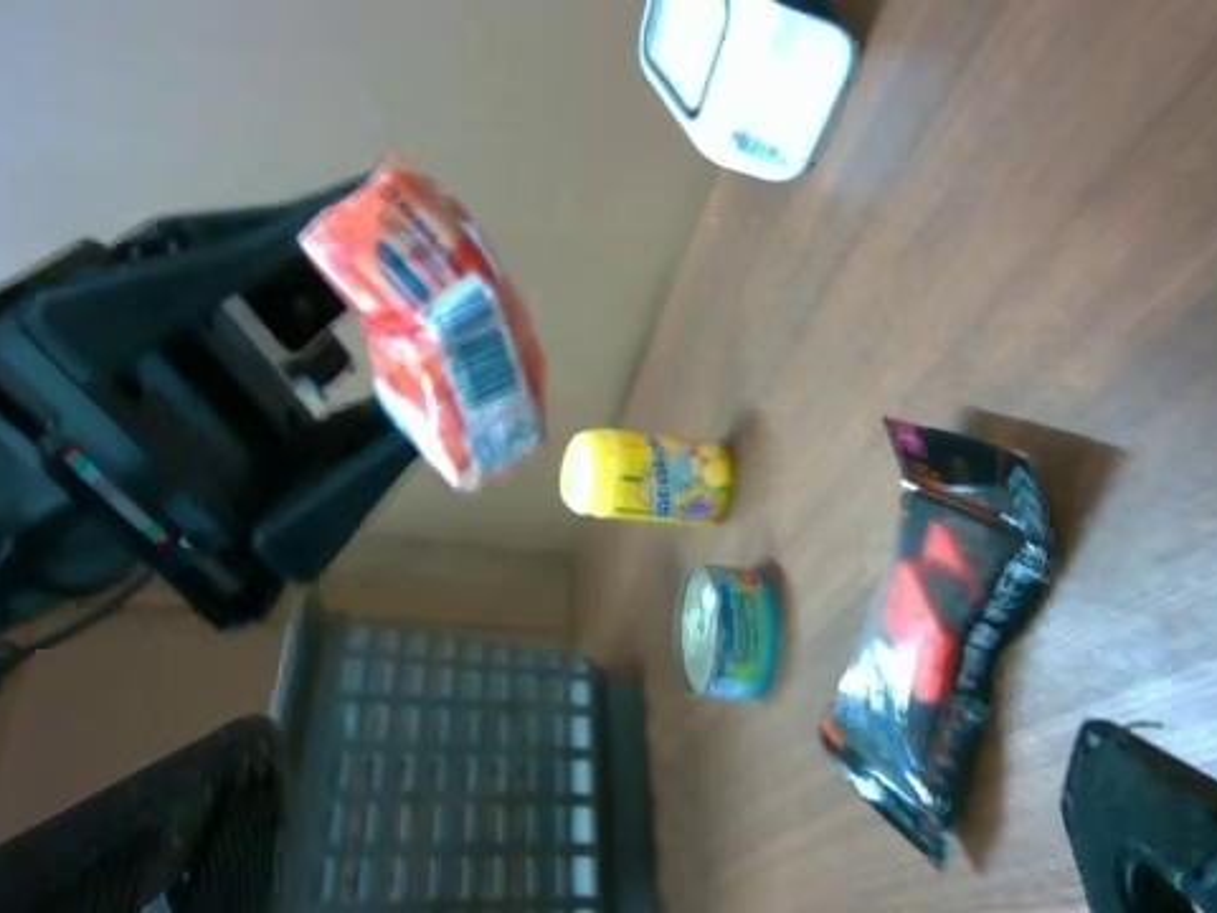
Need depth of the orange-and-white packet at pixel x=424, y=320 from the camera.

I'd say 7 inches.

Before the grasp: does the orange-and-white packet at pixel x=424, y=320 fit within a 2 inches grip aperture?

yes

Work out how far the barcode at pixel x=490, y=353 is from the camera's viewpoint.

Looks like 7 inches.

